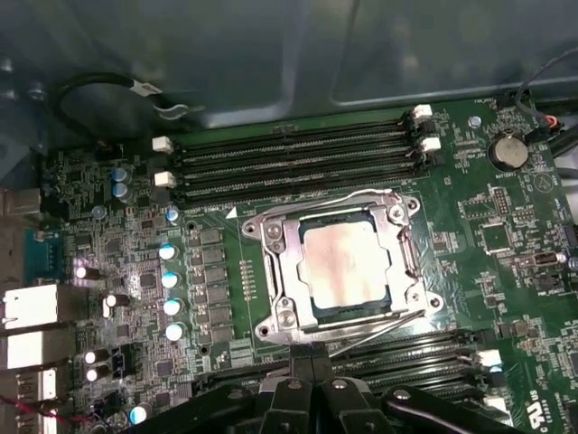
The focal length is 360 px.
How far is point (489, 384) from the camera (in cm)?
17.2
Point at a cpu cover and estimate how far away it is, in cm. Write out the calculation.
Pixel: (275, 263)
Endpoints: (325, 200), (352, 337)
Apparent size = sqrt((352 - 325)**2 + (337 - 200)**2) = 140 px
Real size ~ 7.5 cm
Depth = focal length * real size / apparent size = 360 * 7.5 / 140 = 19.3 cm
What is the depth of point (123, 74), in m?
0.160
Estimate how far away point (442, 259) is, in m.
0.202
